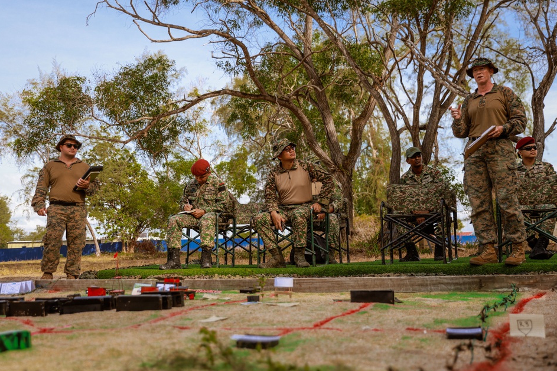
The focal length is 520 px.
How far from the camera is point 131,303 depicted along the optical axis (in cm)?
373

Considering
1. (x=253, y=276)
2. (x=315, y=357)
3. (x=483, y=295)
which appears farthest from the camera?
(x=253, y=276)

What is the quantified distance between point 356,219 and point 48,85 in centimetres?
1385

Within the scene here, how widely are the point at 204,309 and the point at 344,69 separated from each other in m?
13.8

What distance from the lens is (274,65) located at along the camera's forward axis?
15825mm

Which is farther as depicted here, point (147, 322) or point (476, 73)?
point (476, 73)

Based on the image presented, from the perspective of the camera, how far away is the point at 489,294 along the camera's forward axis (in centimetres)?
478

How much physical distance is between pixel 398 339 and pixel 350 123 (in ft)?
78.1

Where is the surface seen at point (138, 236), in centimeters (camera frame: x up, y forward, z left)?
(-309, 3162, 851)

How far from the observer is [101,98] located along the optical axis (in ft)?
45.4

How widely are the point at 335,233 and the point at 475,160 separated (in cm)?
256

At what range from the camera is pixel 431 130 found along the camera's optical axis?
13.1 m

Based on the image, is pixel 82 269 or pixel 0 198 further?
pixel 0 198

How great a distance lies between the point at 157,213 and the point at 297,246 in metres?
24.2

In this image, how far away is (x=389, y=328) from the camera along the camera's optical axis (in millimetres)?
2881

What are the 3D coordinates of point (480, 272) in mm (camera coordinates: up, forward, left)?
(-911, 5387, -2107)

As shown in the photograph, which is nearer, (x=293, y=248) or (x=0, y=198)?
(x=293, y=248)

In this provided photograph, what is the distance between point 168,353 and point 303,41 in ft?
44.6

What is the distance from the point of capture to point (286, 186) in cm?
710

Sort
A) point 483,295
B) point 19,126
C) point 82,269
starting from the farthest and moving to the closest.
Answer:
point 19,126 → point 82,269 → point 483,295

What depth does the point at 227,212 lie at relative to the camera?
25.4ft

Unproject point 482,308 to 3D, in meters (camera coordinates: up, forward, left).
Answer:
(-0.88, 3.71, -1.46)

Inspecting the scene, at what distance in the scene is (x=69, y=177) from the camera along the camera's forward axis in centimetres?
757
